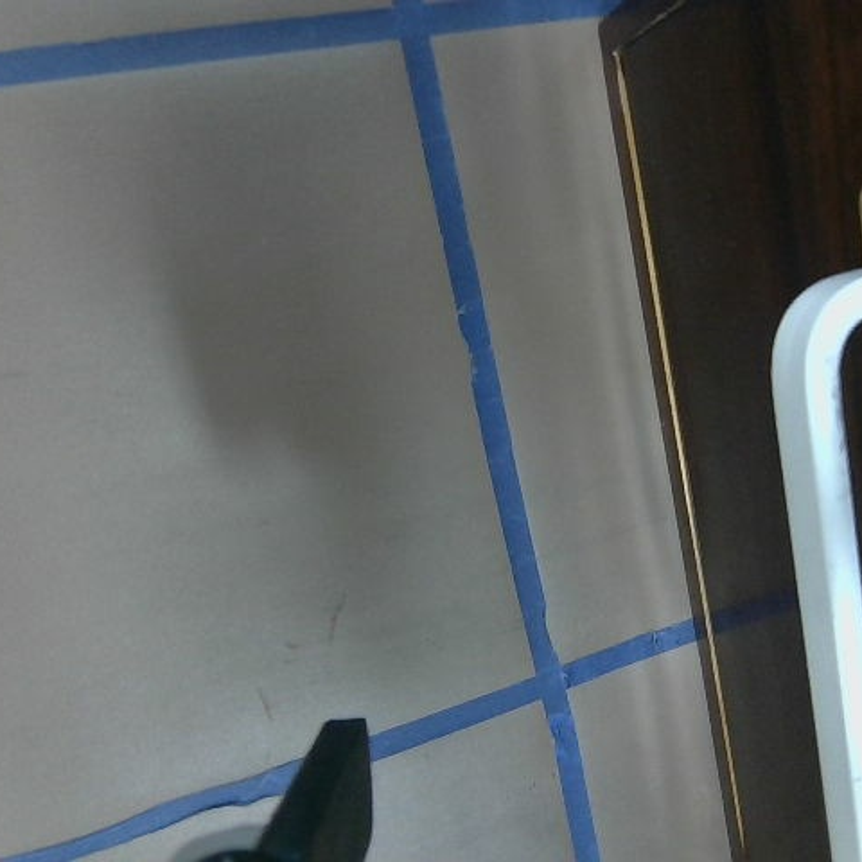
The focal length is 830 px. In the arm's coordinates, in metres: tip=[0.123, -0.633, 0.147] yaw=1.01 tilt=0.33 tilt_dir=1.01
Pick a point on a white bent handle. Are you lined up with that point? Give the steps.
White bent handle: pixel (826, 313)
Going straight down, the gripper lands at: (458, 549)
Gap right in the picture ≈ 0.039 m
Gap up in the picture ≈ 0.080 m
Picture right, in the arm's axes = (cos(yaw), sin(yaw)) = (cos(1.01), sin(1.01)) = (0.532, 0.847)
Picture up, in the arm's axes = (-sin(yaw), cos(yaw)) = (-0.847, 0.532)
Move = gap right × picture right + gap up × picture up = 0.039 × (0.532, 0.847) + 0.080 × (-0.847, 0.532) = (-0.047, 0.076) m
Goal = tip + move = (0.123, -0.633) + (-0.047, 0.076) = (0.076, -0.557) m
Distance to move = √((-0.047)² + 0.076²) = 0.089 m
Lined up (within 0.02 m)? 0.089 ≥ 0.02, so no
